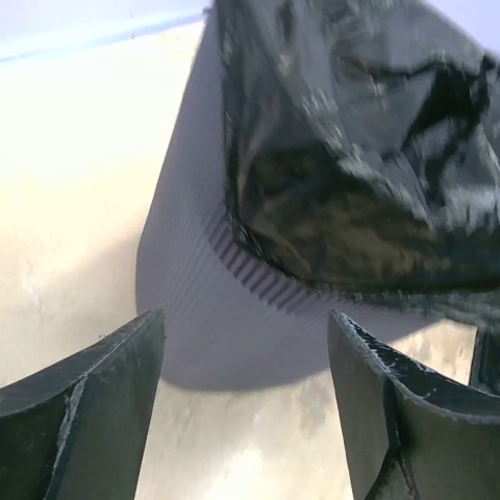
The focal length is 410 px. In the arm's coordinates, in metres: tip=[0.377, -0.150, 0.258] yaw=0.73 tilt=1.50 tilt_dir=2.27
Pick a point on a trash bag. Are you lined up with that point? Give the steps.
Trash bag: at (386, 106)
Going straight down, the gripper lands at: (124, 450)
Offset right in the picture ~ 0.040 m
Offset up in the picture ~ 0.086 m
Picture right, in the arm's axes = (cos(yaw), sin(yaw)) = (cos(0.73), sin(0.73)) = (0.745, 0.667)
Picture up, in the arm's axes = (-sin(yaw), cos(yaw)) = (-0.667, 0.745)
Move = offset right * picture right + offset up * picture up = 0.040 * (0.745, 0.667) + 0.086 * (-0.667, 0.745) = (-0.028, 0.091) m
Goal = tip + move = (0.377, -0.150) + (-0.028, 0.091) = (0.349, -0.059) m
Distance to move = sqrt((-0.028)**2 + 0.091**2) = 0.095 m
Lined up (within 0.02 m)? 0.095 >= 0.02, so no
